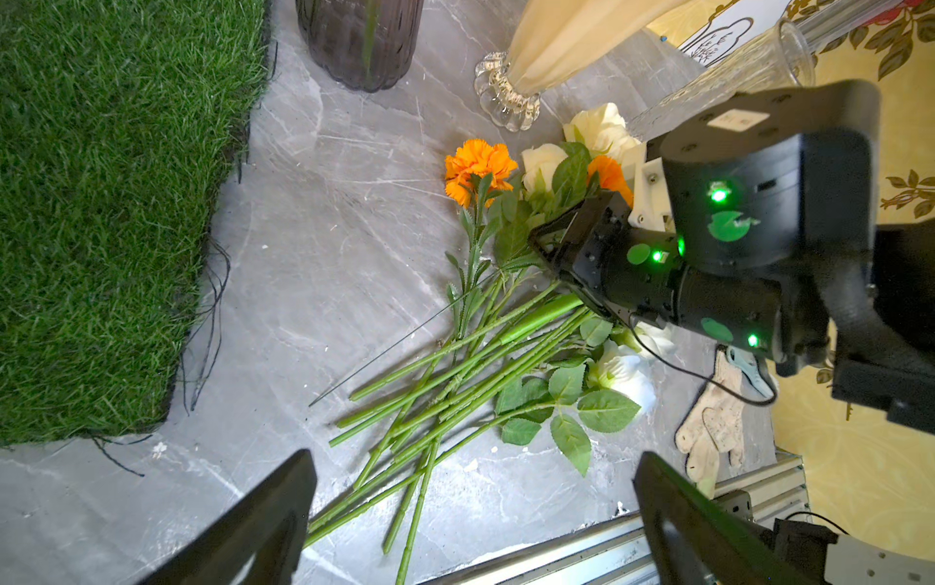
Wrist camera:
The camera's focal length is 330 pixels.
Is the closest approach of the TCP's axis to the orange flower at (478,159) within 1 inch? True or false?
False.
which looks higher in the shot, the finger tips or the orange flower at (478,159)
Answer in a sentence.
In the shot, the orange flower at (478,159) appears higher than the finger tips.
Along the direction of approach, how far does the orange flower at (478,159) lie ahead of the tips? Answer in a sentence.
The approach-axis offset between the TCP and the orange flower at (478,159) is 27.0 centimeters.
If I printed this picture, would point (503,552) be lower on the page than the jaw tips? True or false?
True.
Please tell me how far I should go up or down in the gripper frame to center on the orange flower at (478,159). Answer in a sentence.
The TCP, moving up or down in the end effector's frame to center on the orange flower at (478,159), needs to go 4.6 centimeters up.
